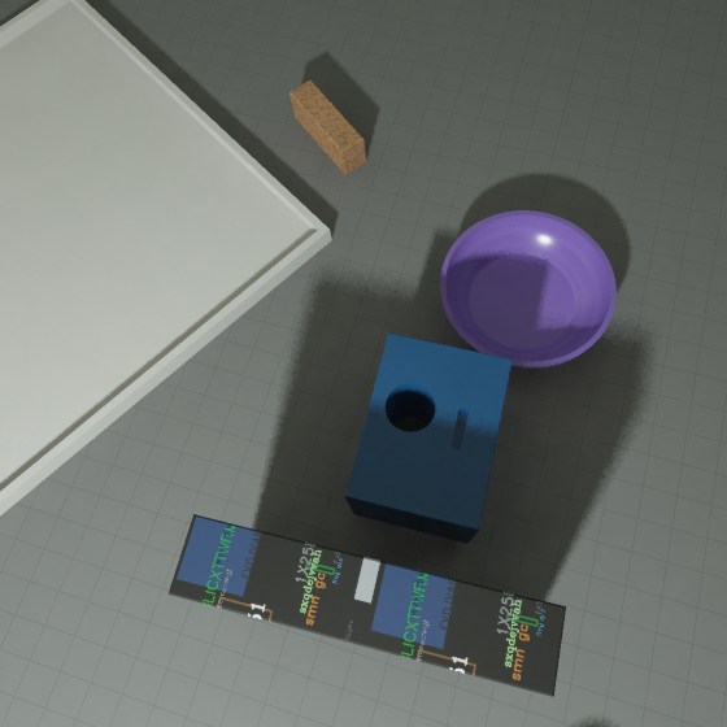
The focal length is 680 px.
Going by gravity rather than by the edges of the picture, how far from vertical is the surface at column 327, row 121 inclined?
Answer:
About 89°
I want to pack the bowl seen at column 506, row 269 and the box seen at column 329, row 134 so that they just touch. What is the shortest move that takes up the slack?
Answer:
About 9.5 cm
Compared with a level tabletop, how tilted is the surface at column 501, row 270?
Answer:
About 0°
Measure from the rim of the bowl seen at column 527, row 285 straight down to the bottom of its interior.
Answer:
About 2.1 cm
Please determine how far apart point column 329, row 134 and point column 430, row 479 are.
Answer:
About 24.4 cm
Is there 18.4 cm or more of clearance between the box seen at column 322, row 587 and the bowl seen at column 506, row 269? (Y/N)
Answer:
N
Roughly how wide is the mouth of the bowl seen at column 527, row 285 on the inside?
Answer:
About 9.5 cm
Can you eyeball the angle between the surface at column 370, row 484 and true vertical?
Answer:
About 90°
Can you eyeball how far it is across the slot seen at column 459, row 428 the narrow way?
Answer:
About 0.5 cm
